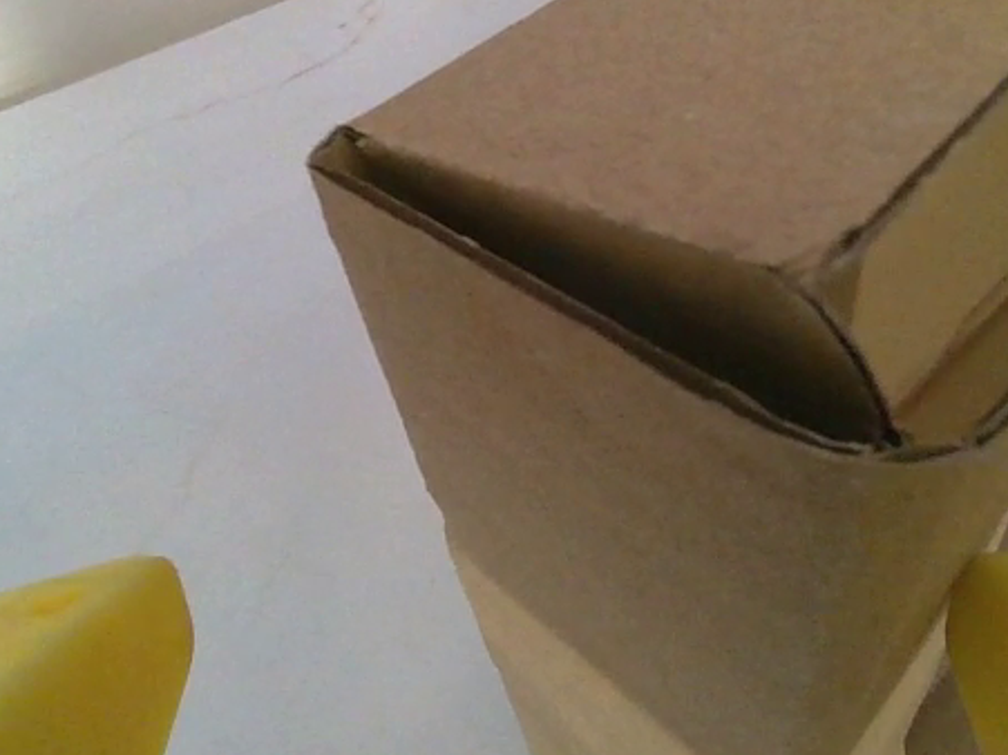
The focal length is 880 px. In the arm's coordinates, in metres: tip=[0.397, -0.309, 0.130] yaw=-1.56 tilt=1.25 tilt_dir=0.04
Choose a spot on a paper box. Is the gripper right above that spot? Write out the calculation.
Paper box: pixel (685, 476)
Spot straight below the gripper: (568, 600)
Offset right in the picture ≈ 0.011 m
Offset up in the picture ≈ -0.006 m (as if seen from straight overhead; perspective puts the point's pixel above the landing spot)
Picture right, in the arm's axes = (cos(yaw), sin(yaw)) = (cos(-1.56), sin(-1.56)) = (0.011, -1.000)
Picture up, in the arm's axes = (-sin(yaw), cos(yaw)) = (1.000, 0.011)
Move = offset right × picture right + offset up × picture up = 0.011 × (0.011, -1.000) + (-0.006) × (1.000, 0.011) = (-0.006, -0.011) m
New position = tip + move = (0.397, -0.309) + (-0.006, -0.011) = (0.391, -0.320) m
Length of the move = √((-0.006)² + (-0.011)²) = 0.013 m
Lined up (within 0.02 m)? 0.013 < 0.02, so yes
